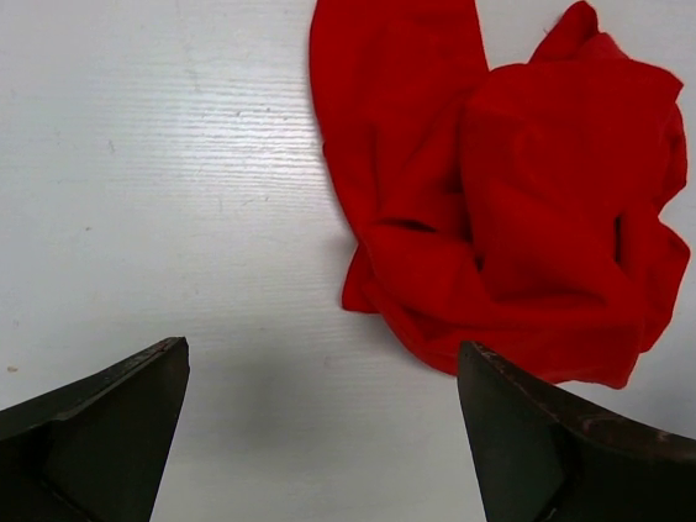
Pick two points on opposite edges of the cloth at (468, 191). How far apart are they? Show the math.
True size ~ 22.8 cm
Endpoints: (336, 191), (679, 191)
Size in the image = 679 - 336 = 343 px
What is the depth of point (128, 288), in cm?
30.4
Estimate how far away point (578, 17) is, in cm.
30.5
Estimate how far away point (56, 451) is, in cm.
8.2
